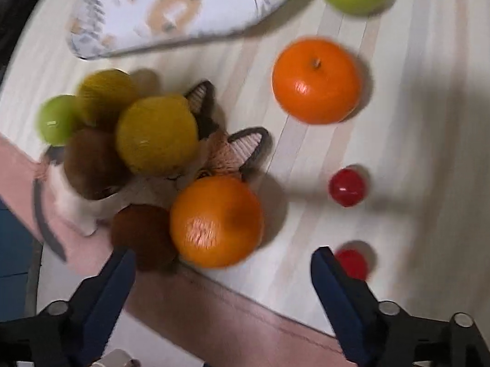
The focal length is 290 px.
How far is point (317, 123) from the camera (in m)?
0.18
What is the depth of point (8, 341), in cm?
5.2
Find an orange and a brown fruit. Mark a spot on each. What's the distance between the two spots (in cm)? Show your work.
Orange: pixel (217, 223), depth ≈ 17.9 cm
Brown fruit: pixel (141, 225), depth ≈ 21.1 cm
Gap in the image plane ≈ 6.0 cm
Depth gap = 21.1 - 17.9 = 3.2 cm
Distance = √(gap in the image plane² + depth gap²) = √(6.0² + 3.2²) = 6.8 cm
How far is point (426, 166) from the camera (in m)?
0.17
